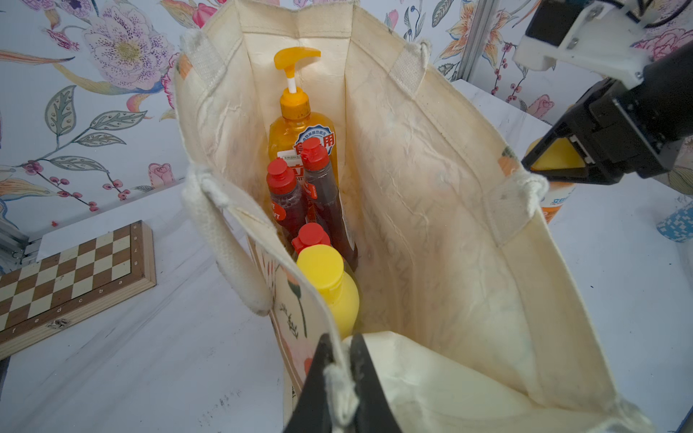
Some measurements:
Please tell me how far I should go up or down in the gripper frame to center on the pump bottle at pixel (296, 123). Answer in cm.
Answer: It's 4.4 cm up in the gripper's frame.
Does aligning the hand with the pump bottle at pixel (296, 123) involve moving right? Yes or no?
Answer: No
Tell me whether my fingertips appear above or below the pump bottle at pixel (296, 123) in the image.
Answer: The fingertips appear below the pump bottle at pixel (296, 123) in the image.
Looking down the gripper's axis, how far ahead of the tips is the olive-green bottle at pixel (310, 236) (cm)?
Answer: 10.6 cm in the pointing direction.
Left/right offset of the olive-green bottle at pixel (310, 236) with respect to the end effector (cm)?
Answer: Close to 2.6 cm to the left.
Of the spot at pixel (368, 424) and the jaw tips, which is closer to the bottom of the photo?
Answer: The spot at pixel (368, 424) is closer to the bottom edge than the jaw tips.
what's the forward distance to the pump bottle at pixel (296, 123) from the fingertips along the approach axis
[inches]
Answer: Still 9.4 in.
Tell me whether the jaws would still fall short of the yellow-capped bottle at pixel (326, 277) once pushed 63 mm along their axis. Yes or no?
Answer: No
